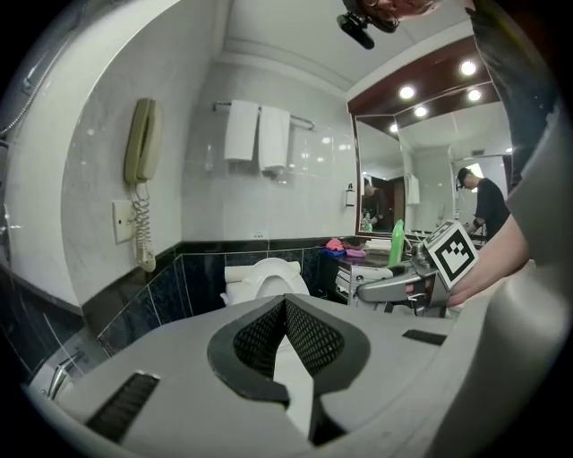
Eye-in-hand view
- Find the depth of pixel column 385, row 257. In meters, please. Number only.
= 0.692
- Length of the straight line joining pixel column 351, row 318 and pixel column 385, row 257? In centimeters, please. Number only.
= 86.5
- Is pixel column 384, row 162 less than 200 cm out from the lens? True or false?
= True
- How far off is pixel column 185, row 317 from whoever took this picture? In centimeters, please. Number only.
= 50.4
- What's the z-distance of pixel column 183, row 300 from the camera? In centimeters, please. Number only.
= 52.9
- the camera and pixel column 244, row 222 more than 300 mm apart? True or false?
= True
